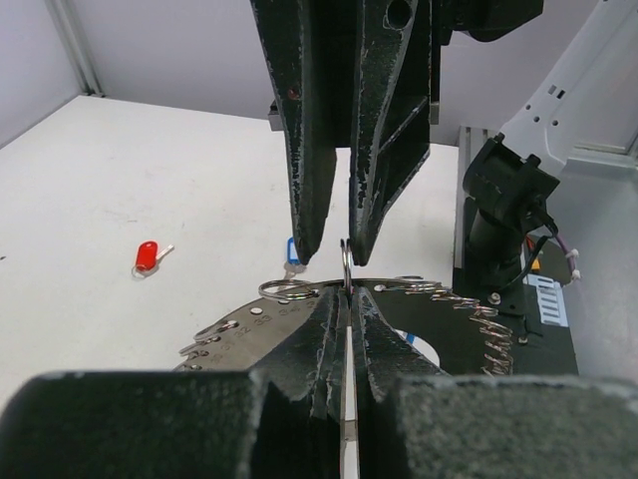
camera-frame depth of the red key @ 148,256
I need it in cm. around 51.5 cm
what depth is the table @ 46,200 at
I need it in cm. around 60.5 cm
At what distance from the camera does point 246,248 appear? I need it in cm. around 53.4 cm
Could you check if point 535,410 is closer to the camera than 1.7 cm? no
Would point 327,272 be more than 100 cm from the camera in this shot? no
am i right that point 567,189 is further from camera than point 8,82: no
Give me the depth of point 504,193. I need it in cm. around 42.3 cm
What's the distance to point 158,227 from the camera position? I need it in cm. around 56.3 cm
